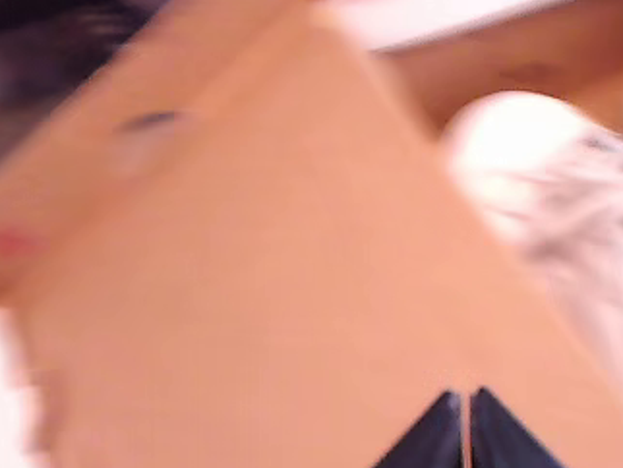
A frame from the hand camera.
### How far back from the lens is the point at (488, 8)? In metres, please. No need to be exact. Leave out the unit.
0.41

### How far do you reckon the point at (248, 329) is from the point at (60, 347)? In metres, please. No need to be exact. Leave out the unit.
0.10

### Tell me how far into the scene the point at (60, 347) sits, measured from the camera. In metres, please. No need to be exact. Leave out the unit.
0.37

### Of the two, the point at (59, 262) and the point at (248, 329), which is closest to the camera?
point at (248, 329)

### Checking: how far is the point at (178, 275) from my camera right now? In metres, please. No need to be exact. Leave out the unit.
0.34

